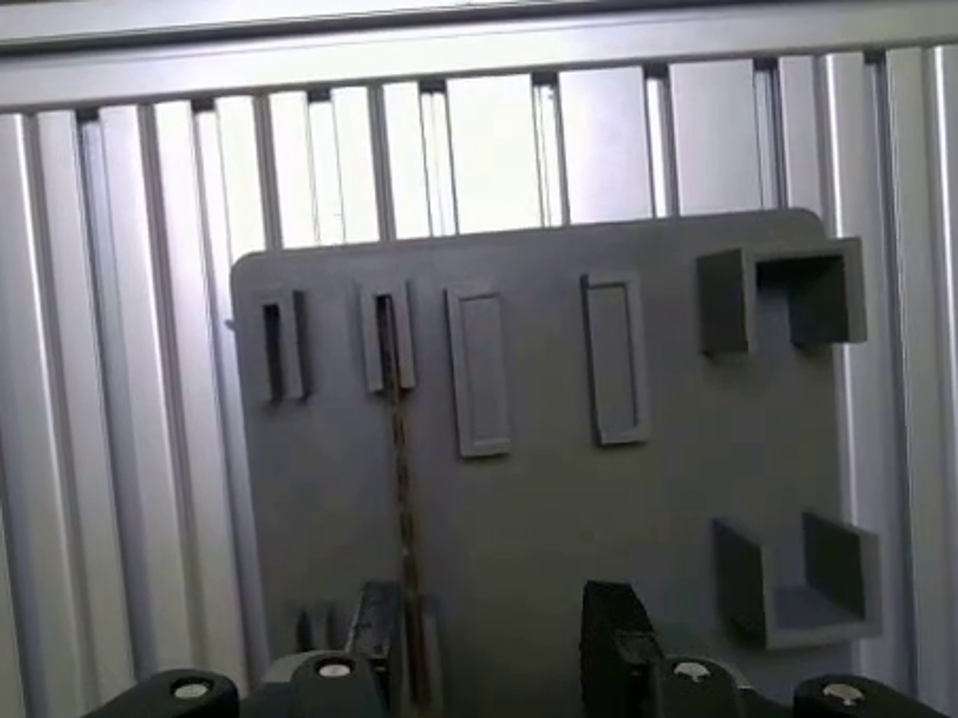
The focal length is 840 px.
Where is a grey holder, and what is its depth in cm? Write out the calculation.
Pixel: (834, 606)
Edges: (717, 588), (877, 573)
Apparent size = √((877 - 717)² + (588 - 573)²) = 161 px
True size ≈ 5.1 cm
Distance from the camera = focal length · true size / apparent size = 840 · 5.1 / 161 = 26.6 cm
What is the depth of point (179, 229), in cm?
29.0
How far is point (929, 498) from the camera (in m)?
0.303
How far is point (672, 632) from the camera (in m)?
0.294
